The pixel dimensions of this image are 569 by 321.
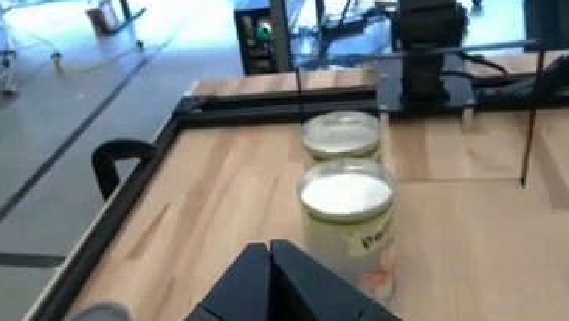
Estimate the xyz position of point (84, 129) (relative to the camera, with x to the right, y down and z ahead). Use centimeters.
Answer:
(-110.8, -17.3, 267.0)

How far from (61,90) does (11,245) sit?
1.62 meters

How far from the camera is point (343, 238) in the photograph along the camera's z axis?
349mm

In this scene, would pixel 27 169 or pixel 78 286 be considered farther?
pixel 27 169

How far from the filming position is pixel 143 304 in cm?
47.7

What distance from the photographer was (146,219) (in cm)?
59.5

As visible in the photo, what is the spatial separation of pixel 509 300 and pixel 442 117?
0.34 meters

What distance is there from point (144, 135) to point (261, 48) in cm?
76.0

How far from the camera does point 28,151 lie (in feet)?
8.32

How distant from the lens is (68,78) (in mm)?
3394

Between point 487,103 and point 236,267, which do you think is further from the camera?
point 487,103

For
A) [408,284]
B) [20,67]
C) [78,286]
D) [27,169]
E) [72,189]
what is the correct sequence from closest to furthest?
[408,284] < [78,286] < [72,189] < [27,169] < [20,67]

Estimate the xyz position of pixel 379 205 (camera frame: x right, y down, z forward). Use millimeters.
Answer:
(61, 30, 344)

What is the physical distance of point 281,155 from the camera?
2.249ft

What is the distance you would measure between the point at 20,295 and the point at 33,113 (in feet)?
5.46

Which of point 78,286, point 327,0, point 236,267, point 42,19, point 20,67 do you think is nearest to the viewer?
point 236,267

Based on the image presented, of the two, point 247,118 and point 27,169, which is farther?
point 27,169

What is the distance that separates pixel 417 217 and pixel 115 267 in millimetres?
317

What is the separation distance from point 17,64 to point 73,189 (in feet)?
7.14

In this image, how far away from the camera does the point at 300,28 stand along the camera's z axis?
283.6 centimetres

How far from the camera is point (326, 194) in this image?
35.8 centimetres

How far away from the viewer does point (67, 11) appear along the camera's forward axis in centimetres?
472.8

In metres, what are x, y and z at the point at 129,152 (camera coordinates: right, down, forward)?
(-0.218, -0.011, 0.683)
